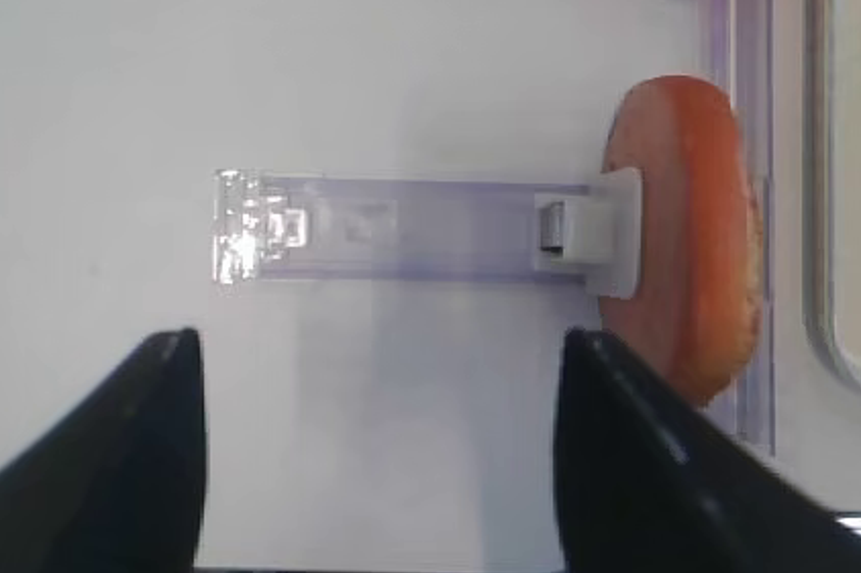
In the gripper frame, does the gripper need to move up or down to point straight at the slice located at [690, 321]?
down
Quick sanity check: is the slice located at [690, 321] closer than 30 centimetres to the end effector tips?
yep
